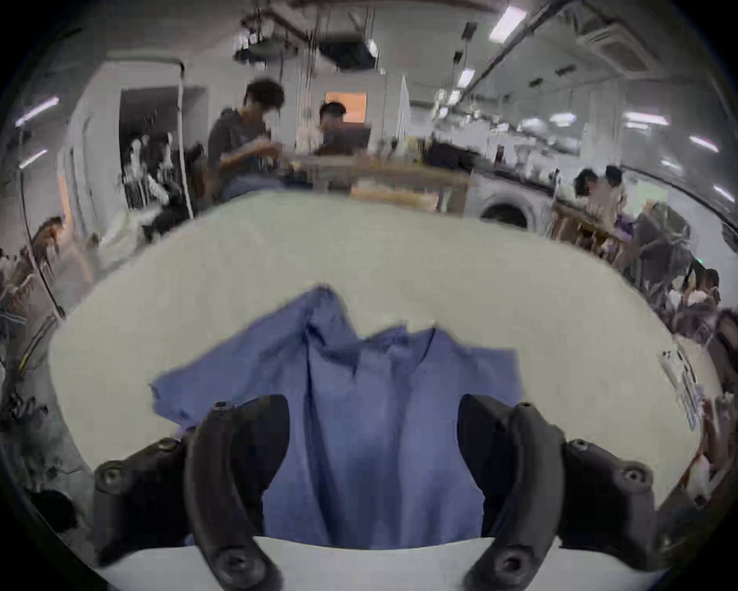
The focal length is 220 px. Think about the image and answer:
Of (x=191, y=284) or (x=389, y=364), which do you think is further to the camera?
(x=191, y=284)

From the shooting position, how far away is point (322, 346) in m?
0.249

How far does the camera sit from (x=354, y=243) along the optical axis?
0.508 meters

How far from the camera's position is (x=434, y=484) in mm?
141

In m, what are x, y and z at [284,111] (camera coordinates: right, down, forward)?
(-2.102, -4.560, 4.041)

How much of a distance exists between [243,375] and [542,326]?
46.8cm

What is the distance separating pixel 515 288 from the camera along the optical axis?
1.382 feet

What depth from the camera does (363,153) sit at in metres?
1.100

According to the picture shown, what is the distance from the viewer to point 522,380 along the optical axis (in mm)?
234

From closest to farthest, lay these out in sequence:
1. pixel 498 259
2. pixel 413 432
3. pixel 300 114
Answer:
1. pixel 413 432
2. pixel 498 259
3. pixel 300 114

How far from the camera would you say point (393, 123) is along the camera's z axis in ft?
15.106

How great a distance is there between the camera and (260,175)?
1.076m

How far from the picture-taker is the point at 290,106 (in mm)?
3973

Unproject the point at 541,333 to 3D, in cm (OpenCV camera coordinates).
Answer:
(29.9, 6.7, 30.9)

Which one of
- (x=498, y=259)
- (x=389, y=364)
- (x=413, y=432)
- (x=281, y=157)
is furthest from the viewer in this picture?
(x=281, y=157)

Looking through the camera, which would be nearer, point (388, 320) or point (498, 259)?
point (388, 320)

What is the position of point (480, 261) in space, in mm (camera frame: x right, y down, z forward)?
(278, -86, 512)

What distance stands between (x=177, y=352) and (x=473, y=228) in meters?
0.899

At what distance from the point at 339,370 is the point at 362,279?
0.624 ft

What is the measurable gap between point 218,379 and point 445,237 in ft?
2.091

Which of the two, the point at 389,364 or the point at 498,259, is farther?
the point at 498,259

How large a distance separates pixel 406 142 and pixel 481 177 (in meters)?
0.461

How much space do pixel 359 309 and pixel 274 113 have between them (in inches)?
249.92
